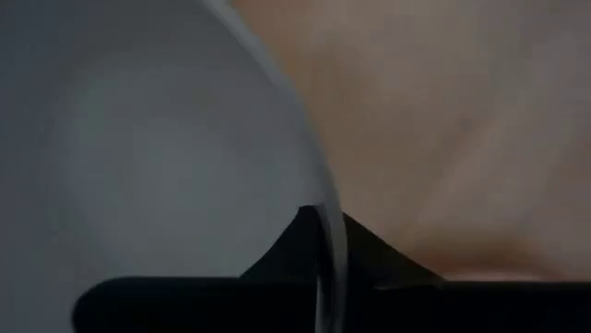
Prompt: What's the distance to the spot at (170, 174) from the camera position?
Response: 14.5cm

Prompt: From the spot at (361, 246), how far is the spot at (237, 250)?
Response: 8.7cm

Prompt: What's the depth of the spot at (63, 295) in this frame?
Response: 15.2cm

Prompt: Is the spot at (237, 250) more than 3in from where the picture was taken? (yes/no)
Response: Yes

